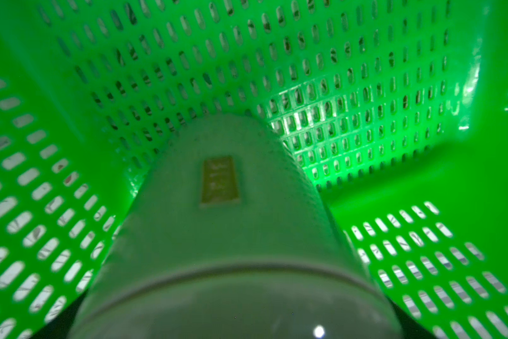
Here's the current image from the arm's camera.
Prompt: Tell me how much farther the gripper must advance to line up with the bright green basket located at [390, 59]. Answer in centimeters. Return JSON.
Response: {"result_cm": 4.5}

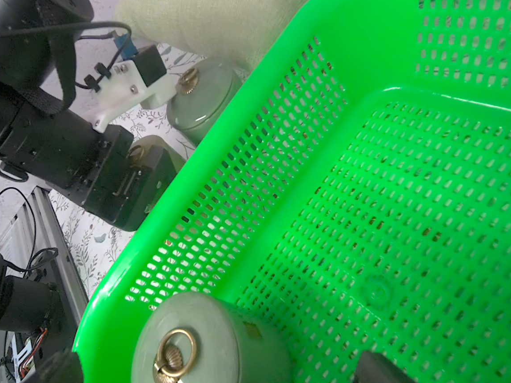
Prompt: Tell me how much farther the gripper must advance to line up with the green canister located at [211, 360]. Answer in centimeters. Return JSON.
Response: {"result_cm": 4.6}

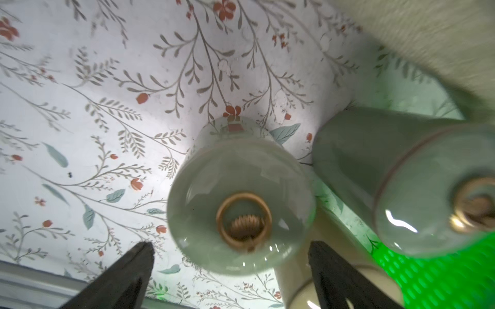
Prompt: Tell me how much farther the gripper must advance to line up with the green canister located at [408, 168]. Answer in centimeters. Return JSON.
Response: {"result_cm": 1.0}

